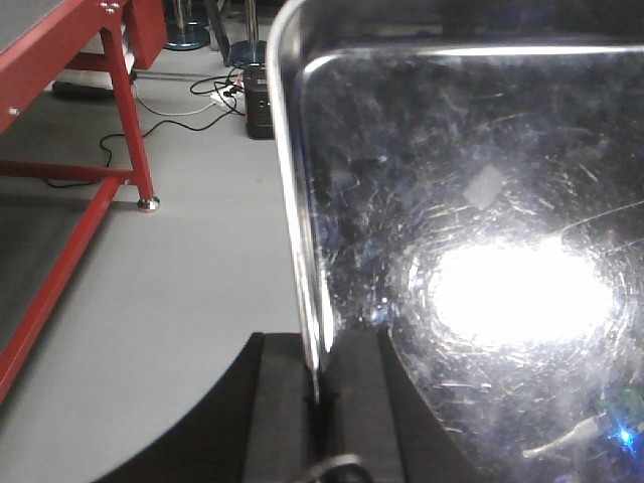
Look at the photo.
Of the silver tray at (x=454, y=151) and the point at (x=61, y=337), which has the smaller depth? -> the silver tray at (x=454, y=151)
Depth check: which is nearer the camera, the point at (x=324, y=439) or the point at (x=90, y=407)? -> the point at (x=324, y=439)
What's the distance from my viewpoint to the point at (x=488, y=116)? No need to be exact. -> around 7 in
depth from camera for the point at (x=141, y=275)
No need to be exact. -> around 62 in
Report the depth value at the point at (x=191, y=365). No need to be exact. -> around 56 in
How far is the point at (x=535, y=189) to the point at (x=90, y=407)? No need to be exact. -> around 52 in
